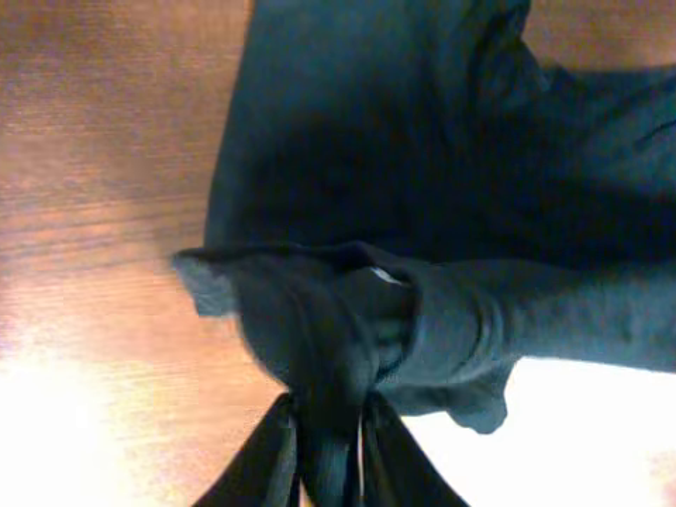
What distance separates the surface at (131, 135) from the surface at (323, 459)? 196 millimetres.
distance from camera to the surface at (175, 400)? 248 millimetres.
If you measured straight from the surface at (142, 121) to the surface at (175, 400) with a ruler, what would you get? 146 millimetres.
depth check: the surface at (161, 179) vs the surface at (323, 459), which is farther The surface at (161, 179).
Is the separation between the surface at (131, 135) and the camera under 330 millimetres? Yes.
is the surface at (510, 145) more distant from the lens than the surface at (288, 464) Yes.
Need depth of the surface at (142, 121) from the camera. 215 millimetres.
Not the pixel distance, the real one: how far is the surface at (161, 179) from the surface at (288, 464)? 188 millimetres.
